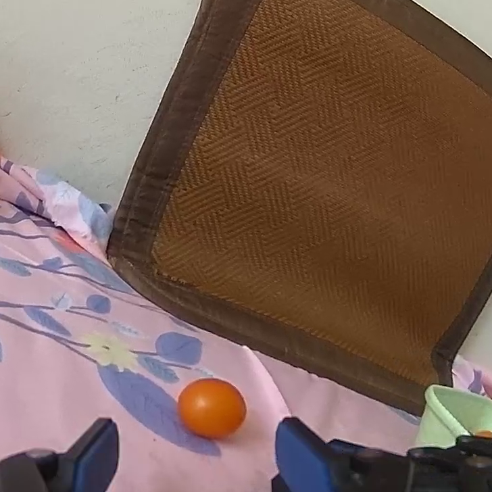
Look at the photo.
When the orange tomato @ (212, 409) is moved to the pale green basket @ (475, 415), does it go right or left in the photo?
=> right
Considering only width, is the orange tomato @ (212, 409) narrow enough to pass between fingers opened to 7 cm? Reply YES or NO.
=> YES
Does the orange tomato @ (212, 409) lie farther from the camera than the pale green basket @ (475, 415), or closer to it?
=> closer
